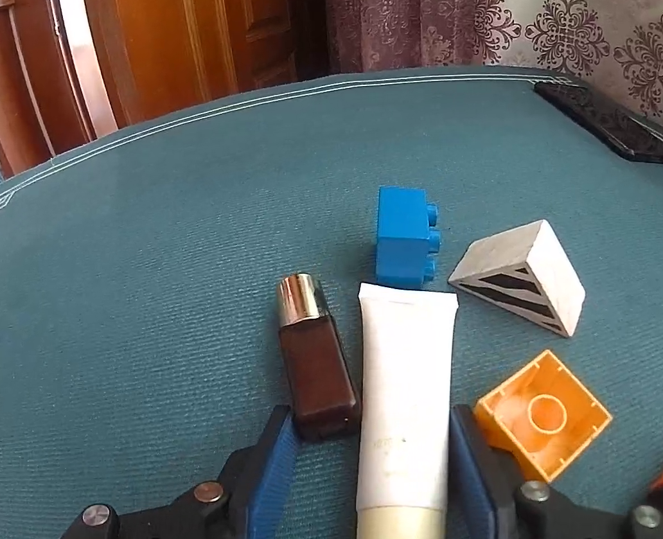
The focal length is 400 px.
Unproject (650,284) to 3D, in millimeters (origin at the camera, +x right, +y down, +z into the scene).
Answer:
(156, 2, 148)

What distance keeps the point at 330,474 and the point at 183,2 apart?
1.925ft

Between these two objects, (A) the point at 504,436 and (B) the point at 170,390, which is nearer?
(A) the point at 504,436

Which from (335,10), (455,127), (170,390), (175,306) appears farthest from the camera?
(335,10)

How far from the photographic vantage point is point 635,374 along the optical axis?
117 millimetres

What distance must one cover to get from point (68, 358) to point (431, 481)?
164mm

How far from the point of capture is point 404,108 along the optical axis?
0.307m

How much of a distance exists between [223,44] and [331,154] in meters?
0.449

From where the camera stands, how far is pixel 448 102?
0.316 m

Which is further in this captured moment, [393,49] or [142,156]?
[393,49]

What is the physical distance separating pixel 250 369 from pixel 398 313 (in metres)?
0.058

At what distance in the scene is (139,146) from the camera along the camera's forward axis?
31.8 centimetres

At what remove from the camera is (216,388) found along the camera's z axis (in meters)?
0.136

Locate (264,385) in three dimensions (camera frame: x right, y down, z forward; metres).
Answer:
(-0.024, 0.041, 0.135)

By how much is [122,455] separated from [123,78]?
0.454 metres

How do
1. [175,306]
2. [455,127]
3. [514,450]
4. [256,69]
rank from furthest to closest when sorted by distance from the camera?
[256,69], [455,127], [175,306], [514,450]

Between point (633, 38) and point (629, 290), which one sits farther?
point (633, 38)

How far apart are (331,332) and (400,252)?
40 millimetres

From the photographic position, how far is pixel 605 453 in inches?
3.88

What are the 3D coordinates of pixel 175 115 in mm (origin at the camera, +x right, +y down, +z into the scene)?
(-160, -159, 361)

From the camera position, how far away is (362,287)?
149 mm

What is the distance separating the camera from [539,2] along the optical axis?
1.148 feet

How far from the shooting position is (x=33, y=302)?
0.185 meters
